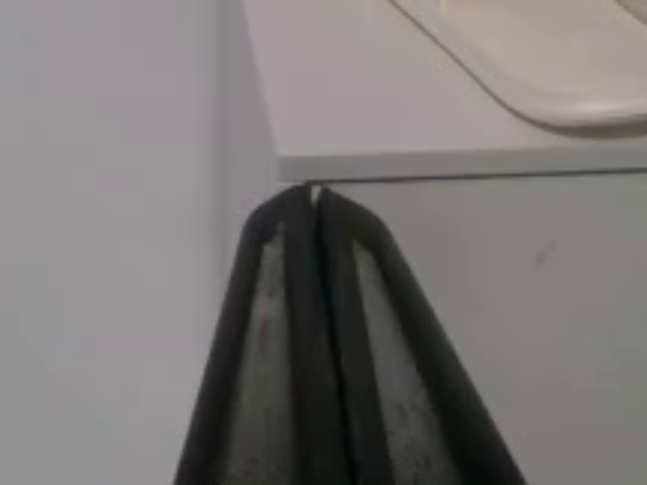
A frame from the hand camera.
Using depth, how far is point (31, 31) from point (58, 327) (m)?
About 0.200 m
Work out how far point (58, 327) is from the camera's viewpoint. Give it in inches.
About 24.7 in
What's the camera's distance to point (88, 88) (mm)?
About 545 mm
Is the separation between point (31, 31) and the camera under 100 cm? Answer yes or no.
Yes
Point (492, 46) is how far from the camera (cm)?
About 33.2 cm
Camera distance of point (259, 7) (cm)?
About 37.7 cm
